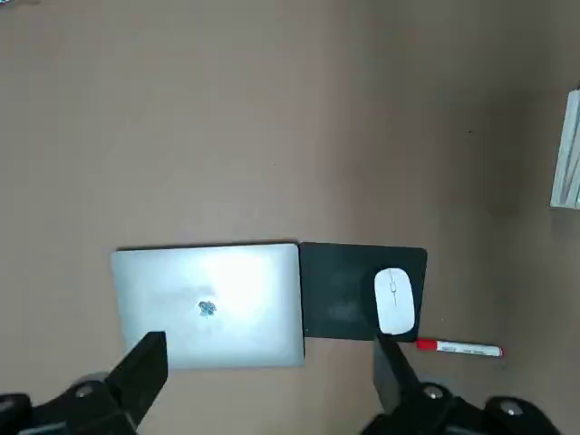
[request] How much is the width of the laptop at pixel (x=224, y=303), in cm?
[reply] roughly 20.8 cm
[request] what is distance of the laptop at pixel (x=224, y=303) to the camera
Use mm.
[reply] The depth is 575 mm.
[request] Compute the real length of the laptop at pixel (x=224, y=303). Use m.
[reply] 0.302 m.
